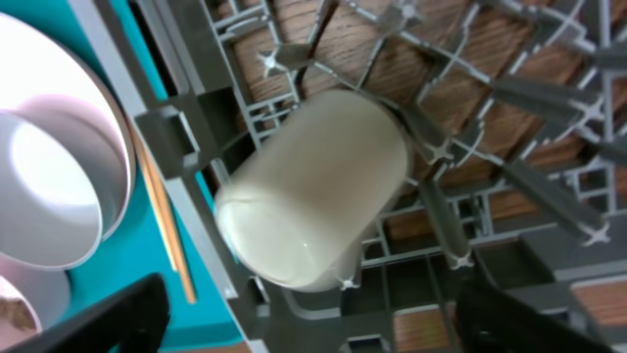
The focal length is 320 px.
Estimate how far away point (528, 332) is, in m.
0.064
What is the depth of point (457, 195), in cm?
20.8
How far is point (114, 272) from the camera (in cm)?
29.8
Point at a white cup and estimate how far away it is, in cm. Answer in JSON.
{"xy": [304, 199], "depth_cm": 11.6}
